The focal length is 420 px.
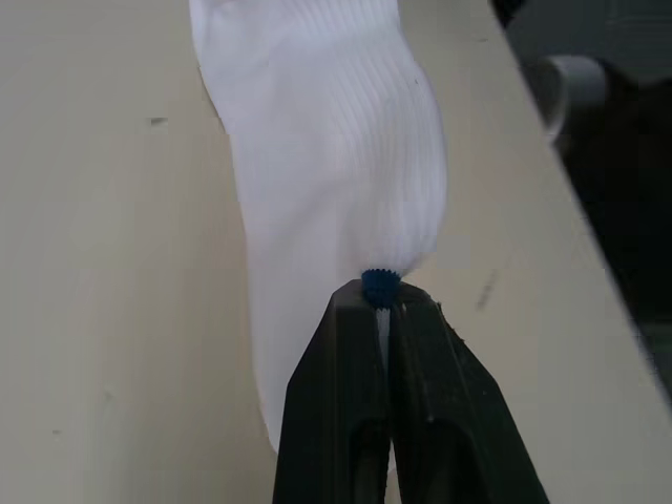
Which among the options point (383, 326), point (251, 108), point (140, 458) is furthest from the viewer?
point (251, 108)

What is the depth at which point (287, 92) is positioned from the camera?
5.99 inches

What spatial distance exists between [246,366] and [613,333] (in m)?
0.119

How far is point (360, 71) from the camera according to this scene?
5.21 inches

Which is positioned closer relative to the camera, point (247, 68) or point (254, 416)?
point (254, 416)

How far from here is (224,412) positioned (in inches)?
4.96

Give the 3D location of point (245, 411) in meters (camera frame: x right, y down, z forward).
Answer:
(-0.028, 0.049, 0.126)

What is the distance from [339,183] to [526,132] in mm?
100

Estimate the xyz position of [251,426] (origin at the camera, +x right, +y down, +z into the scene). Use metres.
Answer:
(-0.026, 0.052, 0.123)

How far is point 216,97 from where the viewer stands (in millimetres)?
178

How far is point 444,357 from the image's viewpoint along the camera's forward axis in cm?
6.7

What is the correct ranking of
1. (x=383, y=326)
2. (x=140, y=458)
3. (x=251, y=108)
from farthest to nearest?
(x=251, y=108) > (x=140, y=458) > (x=383, y=326)

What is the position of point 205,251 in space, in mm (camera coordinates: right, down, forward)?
(-49, 0, 153)

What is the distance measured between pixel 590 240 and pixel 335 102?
0.340ft

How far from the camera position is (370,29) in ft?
0.465

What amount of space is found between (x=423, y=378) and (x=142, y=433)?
0.331 feet

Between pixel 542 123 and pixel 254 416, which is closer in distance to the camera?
pixel 254 416

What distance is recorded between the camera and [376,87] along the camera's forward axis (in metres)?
0.125

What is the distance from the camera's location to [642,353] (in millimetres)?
132

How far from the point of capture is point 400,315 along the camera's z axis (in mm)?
76

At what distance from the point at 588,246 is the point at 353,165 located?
0.310ft

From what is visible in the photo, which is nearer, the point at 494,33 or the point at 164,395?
the point at 164,395

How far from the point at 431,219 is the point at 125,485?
11.3 centimetres
